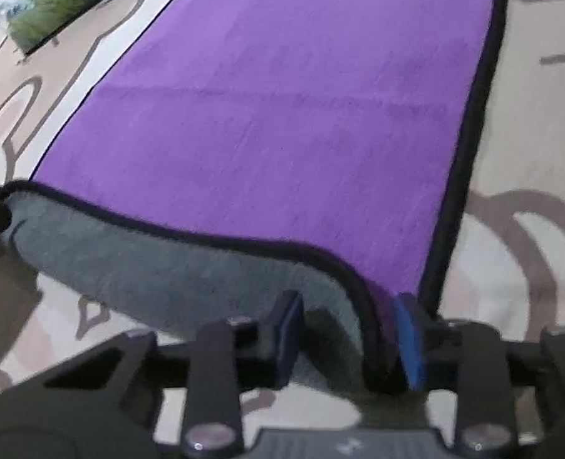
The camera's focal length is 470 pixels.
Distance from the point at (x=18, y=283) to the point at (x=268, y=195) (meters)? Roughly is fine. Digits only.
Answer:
0.18
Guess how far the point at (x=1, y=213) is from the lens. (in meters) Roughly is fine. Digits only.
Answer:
0.27
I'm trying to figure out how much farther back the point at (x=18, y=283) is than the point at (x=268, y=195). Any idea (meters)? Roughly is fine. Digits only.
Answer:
0.05
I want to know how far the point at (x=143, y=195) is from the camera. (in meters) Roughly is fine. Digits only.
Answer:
0.26
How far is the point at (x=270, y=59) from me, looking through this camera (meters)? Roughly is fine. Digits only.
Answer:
0.28
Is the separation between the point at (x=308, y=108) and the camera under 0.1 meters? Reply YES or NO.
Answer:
NO
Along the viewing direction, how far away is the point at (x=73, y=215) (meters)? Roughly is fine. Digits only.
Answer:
0.26
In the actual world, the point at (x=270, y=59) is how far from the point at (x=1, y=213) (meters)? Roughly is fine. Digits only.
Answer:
0.20
